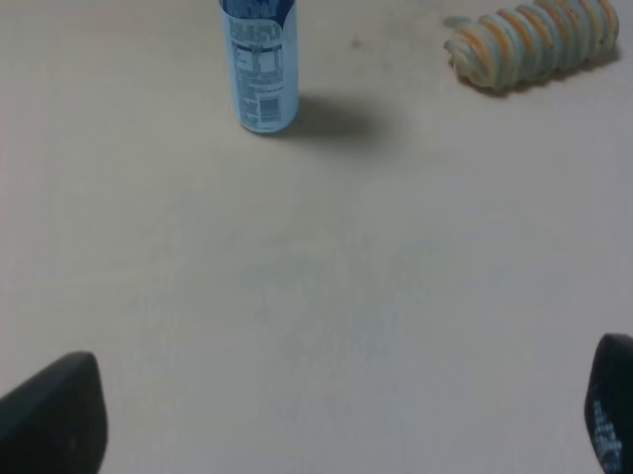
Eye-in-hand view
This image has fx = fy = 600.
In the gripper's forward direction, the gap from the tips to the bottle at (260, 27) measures 29 cm.
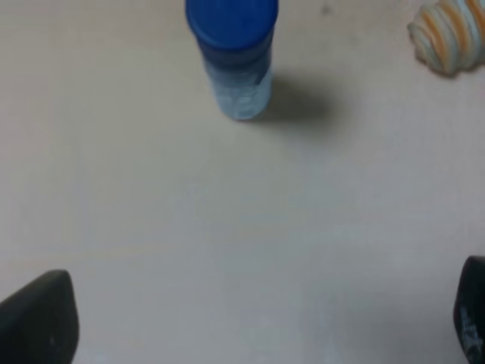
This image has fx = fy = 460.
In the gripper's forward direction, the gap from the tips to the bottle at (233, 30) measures 15 cm.
